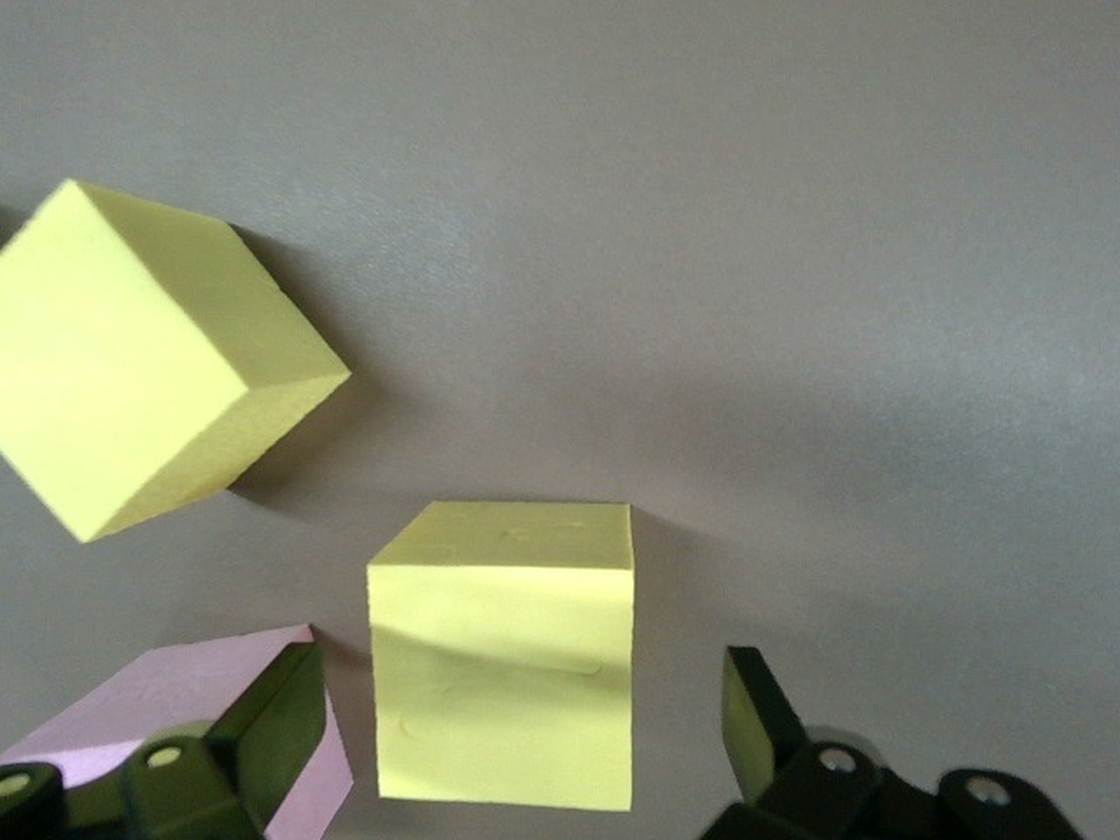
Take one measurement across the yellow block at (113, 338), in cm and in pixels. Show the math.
Physical size ≈ 8.2 cm
Edges: (19, 232), (235, 475)
Apparent size = √((235 − 19)² + (475 − 232)²) = 325 px
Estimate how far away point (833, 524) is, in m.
0.208
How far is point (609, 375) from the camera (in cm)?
20.7
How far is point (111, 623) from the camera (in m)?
0.233
